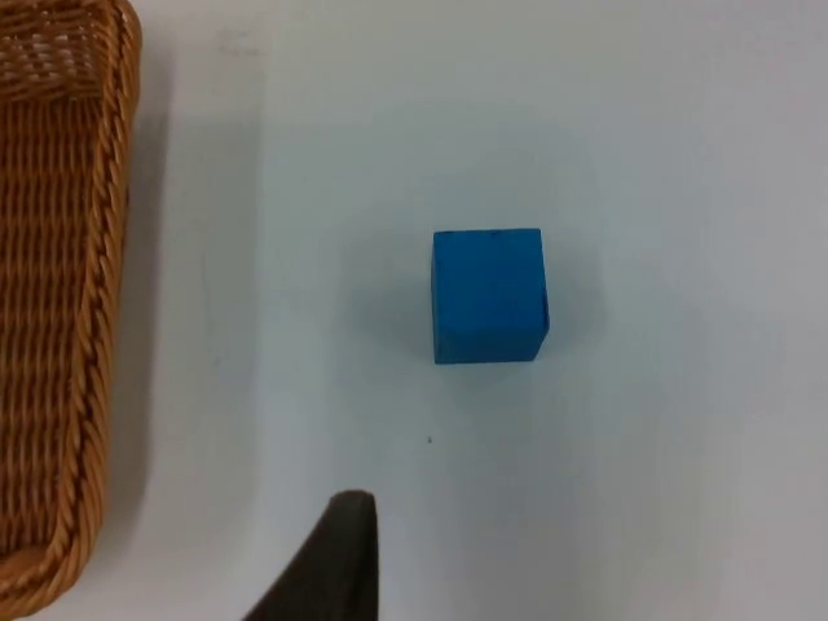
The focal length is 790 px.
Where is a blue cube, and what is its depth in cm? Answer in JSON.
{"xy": [489, 296], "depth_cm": 34.8}
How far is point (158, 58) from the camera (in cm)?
45.8
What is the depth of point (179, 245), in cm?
41.5
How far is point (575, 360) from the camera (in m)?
0.39
